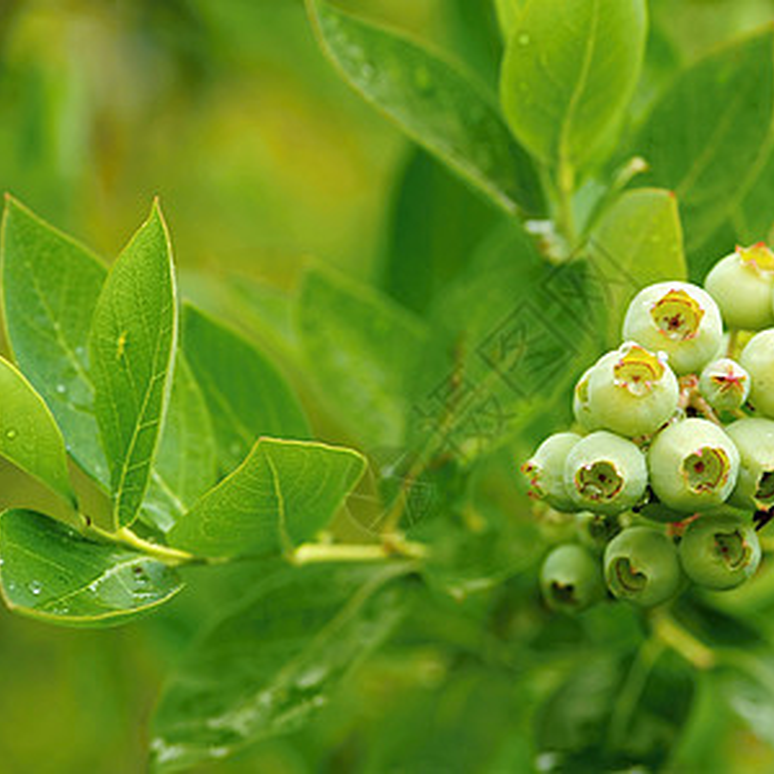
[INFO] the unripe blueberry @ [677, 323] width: 0.5 inches.
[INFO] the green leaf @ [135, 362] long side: 1.6 inches.
